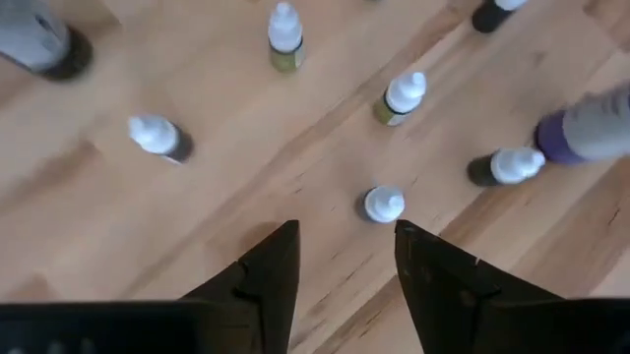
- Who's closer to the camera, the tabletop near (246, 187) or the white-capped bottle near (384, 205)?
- The white-capped bottle.
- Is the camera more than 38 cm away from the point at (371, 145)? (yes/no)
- No.
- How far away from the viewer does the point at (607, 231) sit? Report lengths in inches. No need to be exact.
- Roughly 8 in.
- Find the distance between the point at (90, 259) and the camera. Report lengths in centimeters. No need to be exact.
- Roughly 17 cm.
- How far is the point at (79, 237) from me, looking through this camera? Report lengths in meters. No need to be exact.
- Roughly 0.17 m.
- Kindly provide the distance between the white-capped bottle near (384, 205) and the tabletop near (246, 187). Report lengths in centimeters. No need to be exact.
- Roughly 8 cm.
